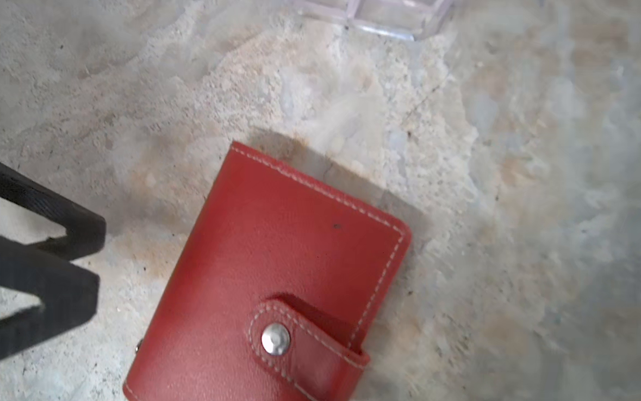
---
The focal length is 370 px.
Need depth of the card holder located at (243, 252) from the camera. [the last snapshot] ~13.0 centimeters
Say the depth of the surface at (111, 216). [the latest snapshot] ~17.3 centimeters
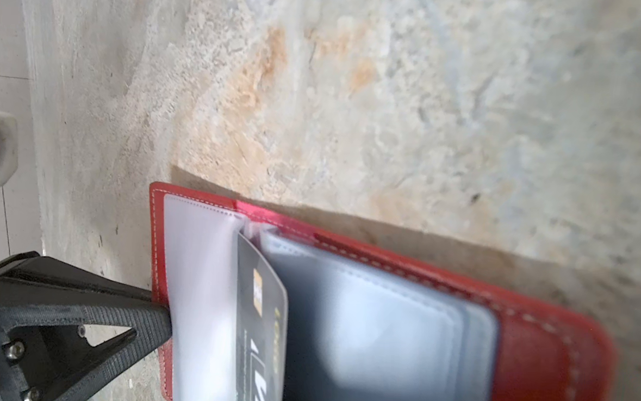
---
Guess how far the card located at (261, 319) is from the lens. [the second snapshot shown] ~11.1 centimeters
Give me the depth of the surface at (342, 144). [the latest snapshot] ~9.3 centimeters
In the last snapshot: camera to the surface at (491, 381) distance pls ~6.9 centimeters
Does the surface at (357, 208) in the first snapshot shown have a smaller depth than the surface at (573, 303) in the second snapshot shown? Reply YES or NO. NO
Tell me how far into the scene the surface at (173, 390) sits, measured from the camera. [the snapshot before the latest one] ~12.7 centimeters
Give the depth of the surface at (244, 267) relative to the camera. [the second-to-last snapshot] ~12.8 centimeters
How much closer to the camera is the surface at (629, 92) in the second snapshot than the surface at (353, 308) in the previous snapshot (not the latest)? 6.3 centimeters
